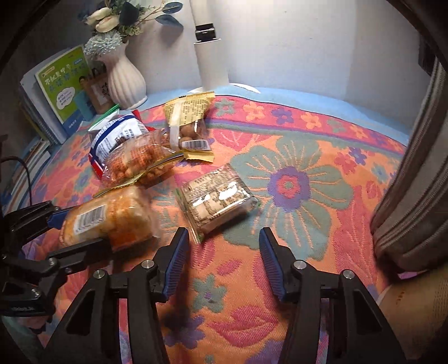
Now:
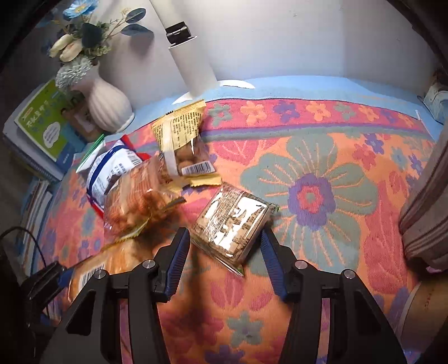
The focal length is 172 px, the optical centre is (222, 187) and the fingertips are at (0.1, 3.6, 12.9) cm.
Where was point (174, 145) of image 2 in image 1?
[180, 122]
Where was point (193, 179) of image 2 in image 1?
[189, 153]
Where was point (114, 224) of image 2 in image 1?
[113, 172]
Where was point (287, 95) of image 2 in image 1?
[287, 104]
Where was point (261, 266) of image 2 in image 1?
[235, 236]
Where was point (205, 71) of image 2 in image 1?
[221, 70]
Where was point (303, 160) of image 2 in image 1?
[288, 156]
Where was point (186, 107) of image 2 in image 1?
[198, 95]
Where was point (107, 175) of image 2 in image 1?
[116, 136]
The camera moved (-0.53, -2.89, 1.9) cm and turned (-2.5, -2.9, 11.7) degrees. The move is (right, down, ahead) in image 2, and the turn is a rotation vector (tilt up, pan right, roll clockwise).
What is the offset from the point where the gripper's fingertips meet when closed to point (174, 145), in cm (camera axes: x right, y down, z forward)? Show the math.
In image 1: (180, 122)
Lens distortion: too large to triangulate
Depth by eye ≈ 15.4 cm
Right of the camera ≈ -4.5 cm
Down from the camera ≈ -3.9 cm
From the fingertips = (right, down, depth) − fingertips = (-4.5, -3.9, 15.4) − (0.1, 3.6, 12.9) = (-4.6, -7.5, 2.5) cm
Would closing now pinch that exact spot? no
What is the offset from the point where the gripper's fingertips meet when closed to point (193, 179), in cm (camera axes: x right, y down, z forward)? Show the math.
In image 1: (189, 153)
Lens distortion: small
Without the rotation = (189, 153) rotated by (2.5, 2.9, -11.7) degrees = (191, 152)
Shift in y = 152 − 179 = -27 px
Pixels from centre = 152 − 187 = -35 px
Depth = (focal length × move down − pixels from centre × move ahead) / shift = (172 × (-2.89) − (-35) × 1.9) / (-27) = (-497.08 − (-66.5)) / (-27) = -430.58 / (-27) = 15.9 cm
Right of the camera = (x − centre x) × depth / focal length = (193 − 222) × 15.9 / 172 = -2.7 cm
Down from the camera = (y − centre y) × depth / focal length = (179 − 187) × 15.9 / 172 = -0.7 cm
From the fingertips = (right, down, depth) − fingertips = (-2.7, -0.7, 15.9) − (0.1, 3.6, 12.9) = (-2.8, -4.3, 3.0) cm
Would closing now pinch that exact spot? no
